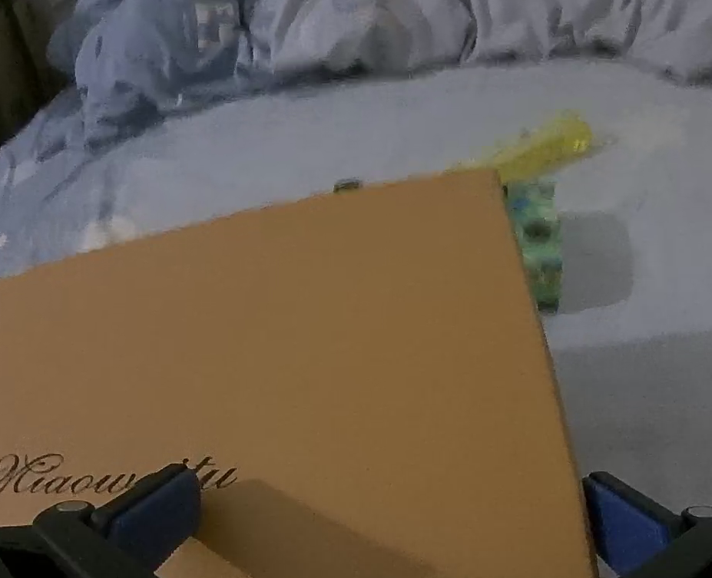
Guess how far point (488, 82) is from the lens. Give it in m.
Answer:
0.729 m
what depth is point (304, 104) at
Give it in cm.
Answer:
76.8 cm
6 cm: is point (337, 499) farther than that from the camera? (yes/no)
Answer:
yes
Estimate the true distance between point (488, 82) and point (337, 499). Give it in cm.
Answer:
71.2 cm
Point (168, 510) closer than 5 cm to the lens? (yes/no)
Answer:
no
